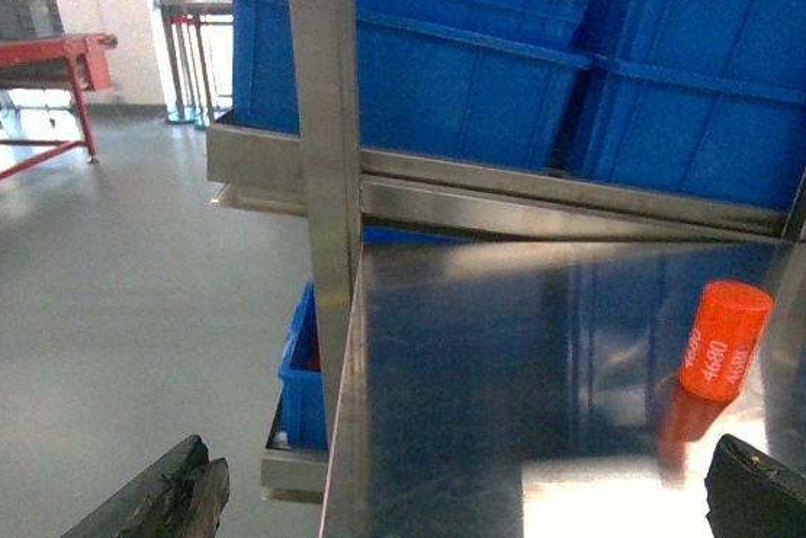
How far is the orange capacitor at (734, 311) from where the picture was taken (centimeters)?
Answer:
Approximately 41.9 centimeters.
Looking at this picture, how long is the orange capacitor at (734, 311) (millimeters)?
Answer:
close to 93 millimeters
